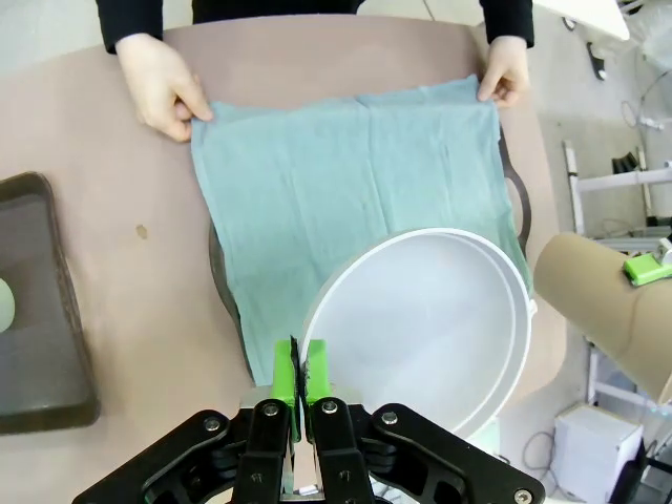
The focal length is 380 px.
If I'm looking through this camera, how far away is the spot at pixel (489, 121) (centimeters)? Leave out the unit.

46.5

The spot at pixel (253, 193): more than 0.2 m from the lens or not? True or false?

true

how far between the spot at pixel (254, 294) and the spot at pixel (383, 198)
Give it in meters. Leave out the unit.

0.184

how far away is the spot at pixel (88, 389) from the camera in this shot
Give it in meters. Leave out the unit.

0.359

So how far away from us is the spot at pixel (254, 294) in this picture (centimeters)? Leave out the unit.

39.6

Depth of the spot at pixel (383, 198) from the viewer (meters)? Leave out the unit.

0.440

